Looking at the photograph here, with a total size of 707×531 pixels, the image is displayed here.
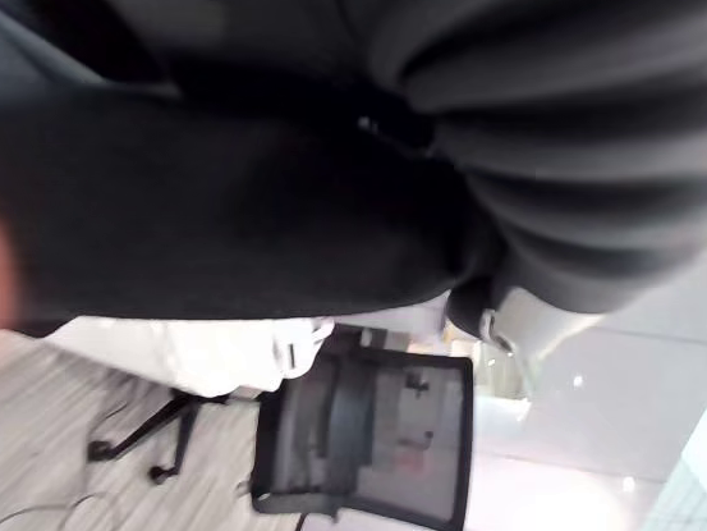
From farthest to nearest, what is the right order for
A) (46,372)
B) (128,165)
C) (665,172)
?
(46,372), (128,165), (665,172)

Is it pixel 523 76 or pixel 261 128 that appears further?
pixel 261 128

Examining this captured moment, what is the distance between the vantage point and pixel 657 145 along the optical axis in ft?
0.135

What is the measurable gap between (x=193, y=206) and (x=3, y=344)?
37.77 inches

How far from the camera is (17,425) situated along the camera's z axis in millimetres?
807

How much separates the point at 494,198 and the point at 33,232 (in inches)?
3.30

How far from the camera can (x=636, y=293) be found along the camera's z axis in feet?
0.195

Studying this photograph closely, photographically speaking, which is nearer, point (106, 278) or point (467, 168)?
point (467, 168)

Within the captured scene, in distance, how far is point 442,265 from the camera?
86 millimetres

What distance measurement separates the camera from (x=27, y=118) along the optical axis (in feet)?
0.229

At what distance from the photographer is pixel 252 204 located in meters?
0.075

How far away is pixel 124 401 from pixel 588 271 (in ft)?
3.996

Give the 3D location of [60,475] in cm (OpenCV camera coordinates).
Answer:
(-65.5, 47.2, 89.6)

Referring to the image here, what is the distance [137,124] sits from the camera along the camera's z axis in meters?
0.071

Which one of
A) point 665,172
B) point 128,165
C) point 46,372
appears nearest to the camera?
point 665,172

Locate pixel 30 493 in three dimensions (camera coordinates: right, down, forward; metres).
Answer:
(-0.677, 0.479, 0.835)

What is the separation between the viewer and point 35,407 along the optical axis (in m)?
0.836

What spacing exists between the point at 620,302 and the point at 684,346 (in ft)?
4.604

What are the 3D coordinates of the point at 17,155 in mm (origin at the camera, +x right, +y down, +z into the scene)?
(-57, -19, 71)

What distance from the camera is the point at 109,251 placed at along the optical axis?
0.255 feet

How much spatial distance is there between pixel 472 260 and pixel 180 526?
1641 millimetres

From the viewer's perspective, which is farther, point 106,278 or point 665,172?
point 106,278
